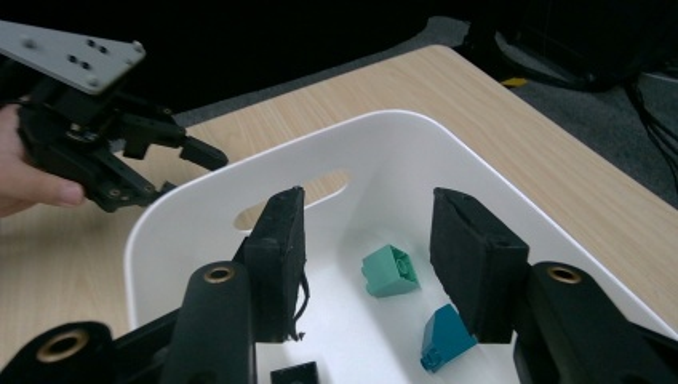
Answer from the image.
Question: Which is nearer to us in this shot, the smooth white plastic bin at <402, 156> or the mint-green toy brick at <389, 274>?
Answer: the smooth white plastic bin

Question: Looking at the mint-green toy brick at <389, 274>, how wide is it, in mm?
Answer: 39 mm

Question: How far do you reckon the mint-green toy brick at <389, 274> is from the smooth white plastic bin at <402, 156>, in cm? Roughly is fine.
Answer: 10 cm

